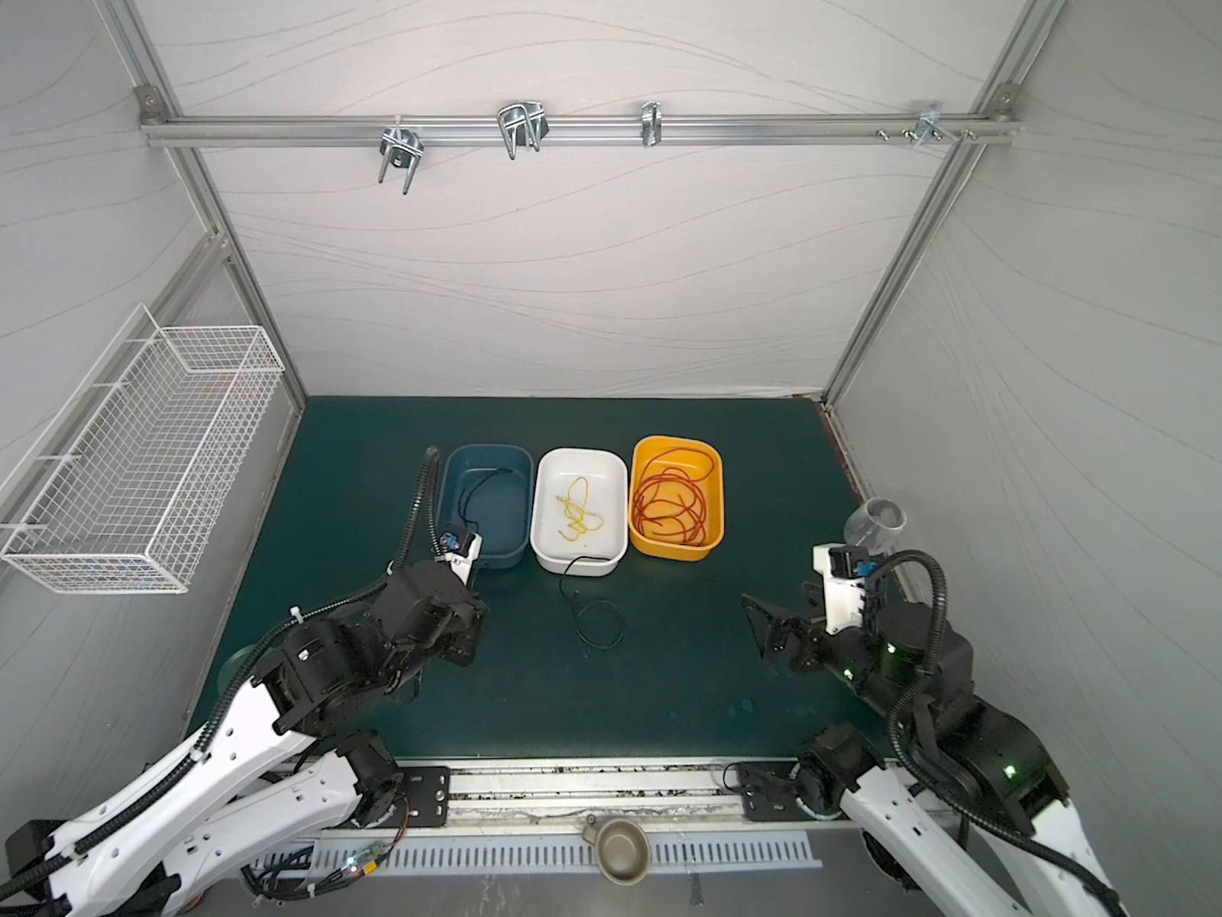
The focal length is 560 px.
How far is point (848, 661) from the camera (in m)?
0.571
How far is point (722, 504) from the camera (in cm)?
98.3
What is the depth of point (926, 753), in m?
0.487
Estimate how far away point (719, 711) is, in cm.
82.5
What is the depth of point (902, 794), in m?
0.623
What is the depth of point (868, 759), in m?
0.653
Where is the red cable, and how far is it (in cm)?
(669, 499), 106.8 cm
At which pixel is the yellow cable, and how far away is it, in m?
(575, 503), 1.019 m
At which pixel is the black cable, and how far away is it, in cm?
(501, 468), 110.0 cm
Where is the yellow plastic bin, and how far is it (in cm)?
(677, 483), 109.8 cm
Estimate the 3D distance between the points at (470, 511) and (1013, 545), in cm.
84.7
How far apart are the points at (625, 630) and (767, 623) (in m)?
0.318
